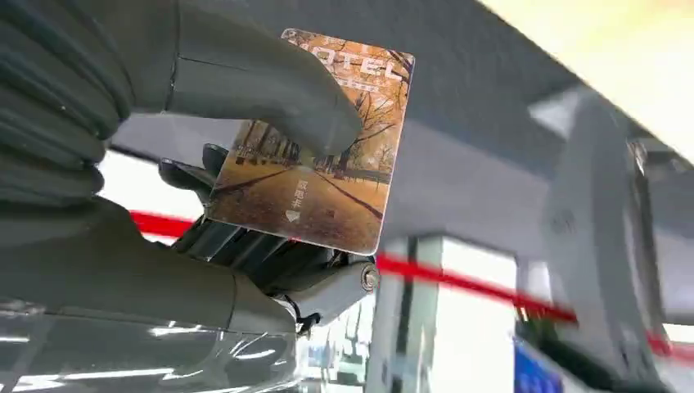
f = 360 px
Query: What's the range from the camera to pixel x=624, y=376? Tell me briefly.
Result: Somewhere near 1.006 meters.
Query: At what distance from the camera does pixel x=596, y=368 appear? Answer in a sentence.
Result: Pixel x=596, y=368 sits about 1.026 meters away.
Query: Need the closer of pixel x=550, y=242 and pixel x=648, y=364 to the camera. Answer in a sentence.
Result: Pixel x=648, y=364 is the nearer one.
Query: please estimate depth for pixel x=573, y=356
Tell me briefly.
Result: 1.076 meters from the camera.
